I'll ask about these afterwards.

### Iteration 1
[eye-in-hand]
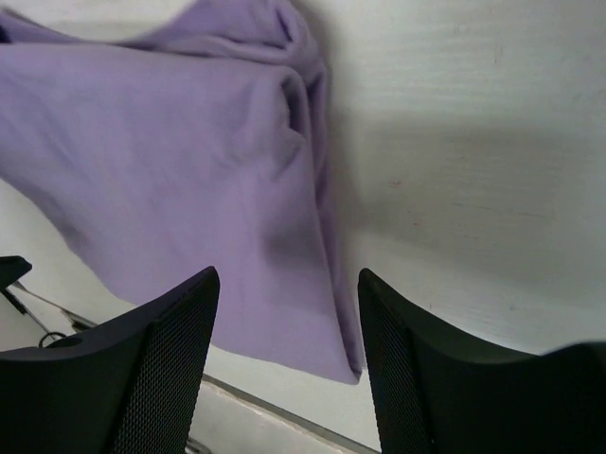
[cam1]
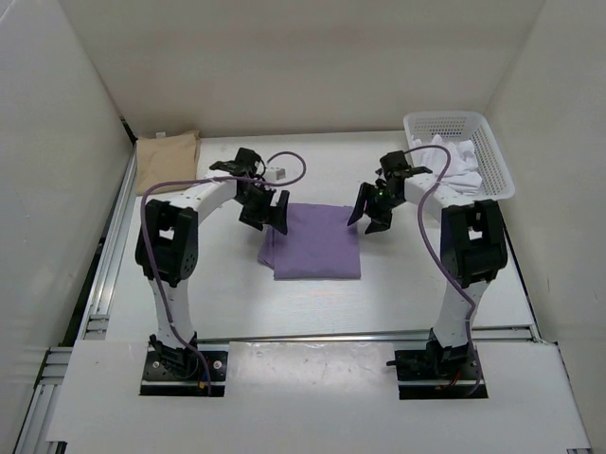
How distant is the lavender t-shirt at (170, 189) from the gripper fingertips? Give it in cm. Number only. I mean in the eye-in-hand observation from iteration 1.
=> 7.8

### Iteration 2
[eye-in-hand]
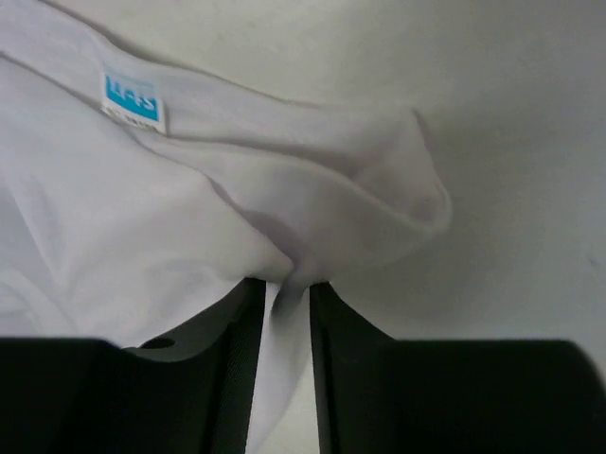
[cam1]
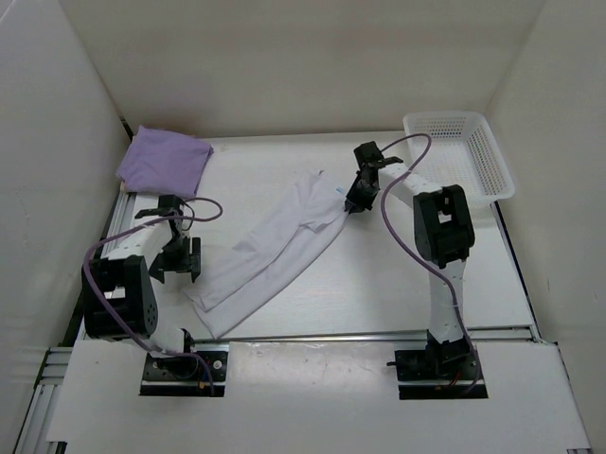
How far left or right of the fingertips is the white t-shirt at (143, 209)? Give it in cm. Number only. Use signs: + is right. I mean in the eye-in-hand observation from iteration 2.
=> -5.8
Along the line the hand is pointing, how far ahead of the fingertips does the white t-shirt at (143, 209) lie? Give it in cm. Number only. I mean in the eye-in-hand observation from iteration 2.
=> 1.9
